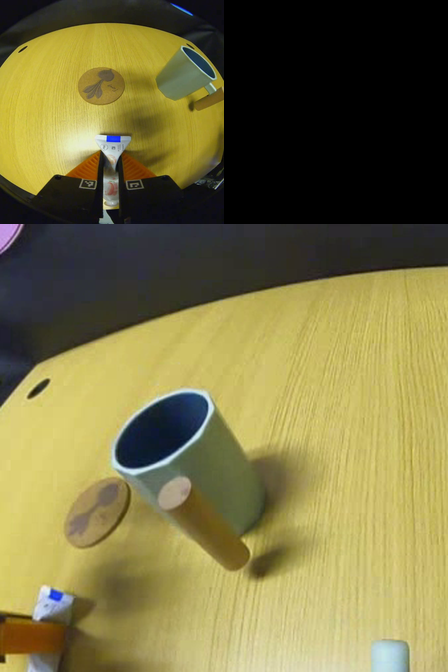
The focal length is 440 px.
the spot at x=84, y=632 depth estimate:
31.0cm
more distant: the spot at x=61, y=521 or the spot at x=210, y=602:
The spot at x=61, y=521
nearer the camera, the spot at x=259, y=347 or the spot at x=295, y=626:
The spot at x=295, y=626
the spot at x=169, y=341 camera depth:
62.0cm
the spot at x=251, y=490 distance from viewpoint:
29.6cm
distance between the spot at x=169, y=341 and the spot at x=84, y=632:
45.6cm
